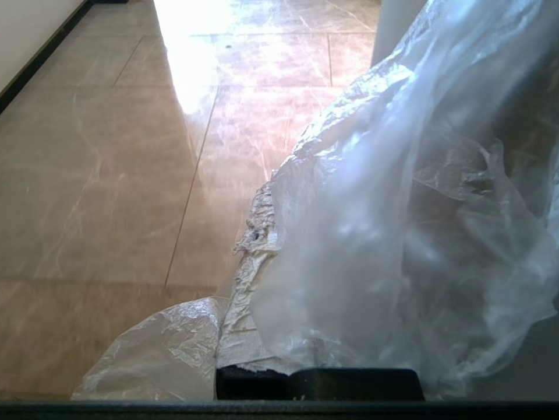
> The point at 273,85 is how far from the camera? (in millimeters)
I'd estimate 1377 millimeters.
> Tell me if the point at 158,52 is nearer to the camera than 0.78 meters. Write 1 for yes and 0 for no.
0
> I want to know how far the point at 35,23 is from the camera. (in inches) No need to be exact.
About 58 inches.
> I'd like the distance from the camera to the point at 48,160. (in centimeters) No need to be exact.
About 113 centimeters.
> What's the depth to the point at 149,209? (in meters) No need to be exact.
Depth: 1.00 meters.
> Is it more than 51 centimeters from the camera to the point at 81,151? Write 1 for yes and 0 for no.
1
